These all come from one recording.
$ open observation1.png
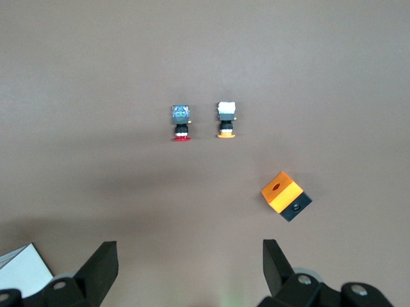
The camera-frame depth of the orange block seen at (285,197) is 52.3 centimeters.
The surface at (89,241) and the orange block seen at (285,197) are 49.0 centimeters apart.
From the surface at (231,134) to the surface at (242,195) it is 15.4 centimeters.
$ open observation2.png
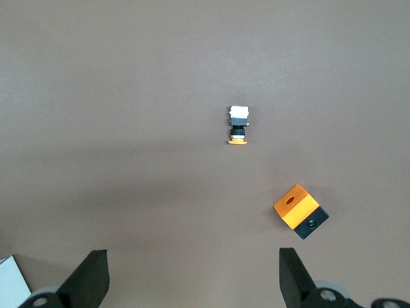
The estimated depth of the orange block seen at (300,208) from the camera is 56.0 centimeters.
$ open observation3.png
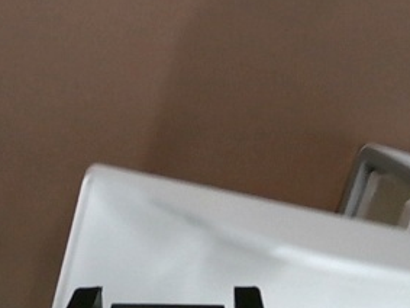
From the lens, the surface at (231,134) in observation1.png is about 54.6 centimeters away.
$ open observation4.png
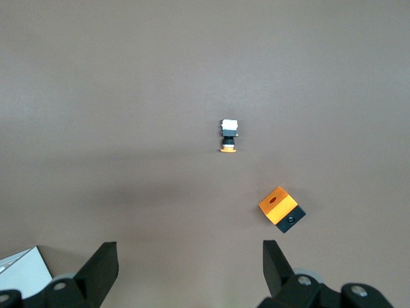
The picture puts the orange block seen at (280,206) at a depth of 56.2 centimeters.
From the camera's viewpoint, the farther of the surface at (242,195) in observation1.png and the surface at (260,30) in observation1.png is the surface at (242,195) in observation1.png.
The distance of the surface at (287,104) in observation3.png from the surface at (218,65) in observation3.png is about 5.7 centimeters.
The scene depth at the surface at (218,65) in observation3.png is 37.2 centimeters.
